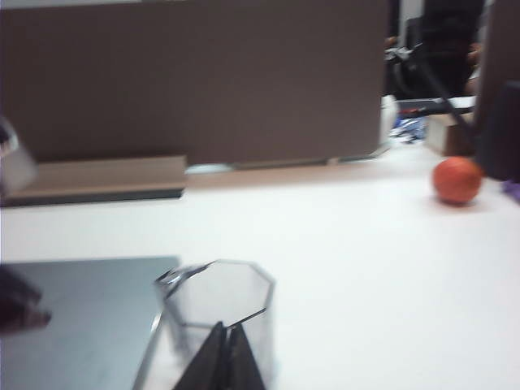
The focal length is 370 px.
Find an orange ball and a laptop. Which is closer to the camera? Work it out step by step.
Orange ball: pixel (457, 179), depth ~ 59.1 cm
Laptop: pixel (81, 318), depth ~ 37.2 cm
Compare the depths: 37.2 < 59.1
Closer to the camera: laptop
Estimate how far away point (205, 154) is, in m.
0.791
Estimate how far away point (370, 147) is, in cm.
80.5
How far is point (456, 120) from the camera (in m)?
0.792
